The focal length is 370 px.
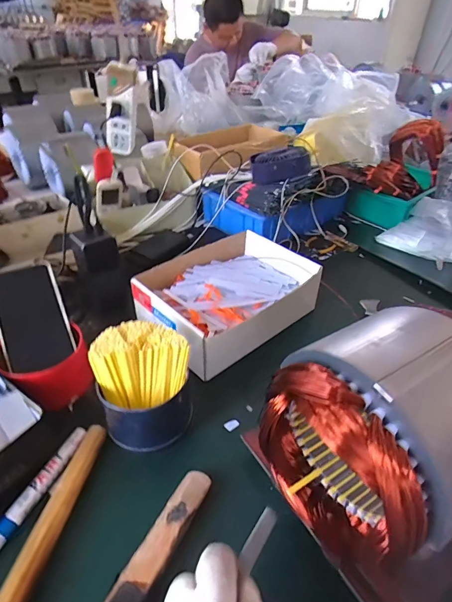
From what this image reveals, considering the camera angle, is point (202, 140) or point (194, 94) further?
point (194, 94)

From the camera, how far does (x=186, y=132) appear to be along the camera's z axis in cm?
131.7

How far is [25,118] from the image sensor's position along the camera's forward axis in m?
1.020

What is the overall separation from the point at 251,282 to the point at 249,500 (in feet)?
1.018

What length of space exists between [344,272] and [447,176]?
0.320m

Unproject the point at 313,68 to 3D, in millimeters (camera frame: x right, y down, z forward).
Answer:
(249, -660, 1054)

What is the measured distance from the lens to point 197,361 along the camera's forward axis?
1.624 feet

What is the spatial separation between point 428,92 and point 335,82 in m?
1.167

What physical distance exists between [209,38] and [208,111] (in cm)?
115.1

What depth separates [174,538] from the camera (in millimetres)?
326

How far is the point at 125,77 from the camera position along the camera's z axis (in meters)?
0.722

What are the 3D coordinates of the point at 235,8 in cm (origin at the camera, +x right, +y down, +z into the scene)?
(4.8, -143.7, 182.6)

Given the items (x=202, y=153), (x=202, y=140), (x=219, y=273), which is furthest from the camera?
(x=202, y=140)

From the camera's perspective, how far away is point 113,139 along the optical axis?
2.664ft

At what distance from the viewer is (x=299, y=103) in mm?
1140

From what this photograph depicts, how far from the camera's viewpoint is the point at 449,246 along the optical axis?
740mm

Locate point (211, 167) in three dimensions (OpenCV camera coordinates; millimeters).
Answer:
(-34, -305, 852)

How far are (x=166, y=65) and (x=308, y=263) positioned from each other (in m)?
0.970

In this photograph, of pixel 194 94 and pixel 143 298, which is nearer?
pixel 143 298

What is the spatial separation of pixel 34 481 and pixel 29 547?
6.2 cm

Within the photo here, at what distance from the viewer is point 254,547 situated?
25.8cm

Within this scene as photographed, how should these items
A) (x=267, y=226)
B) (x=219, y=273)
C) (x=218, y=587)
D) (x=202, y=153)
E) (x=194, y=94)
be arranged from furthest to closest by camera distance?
(x=194, y=94) → (x=202, y=153) → (x=267, y=226) → (x=219, y=273) → (x=218, y=587)

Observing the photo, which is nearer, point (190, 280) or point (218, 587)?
point (218, 587)
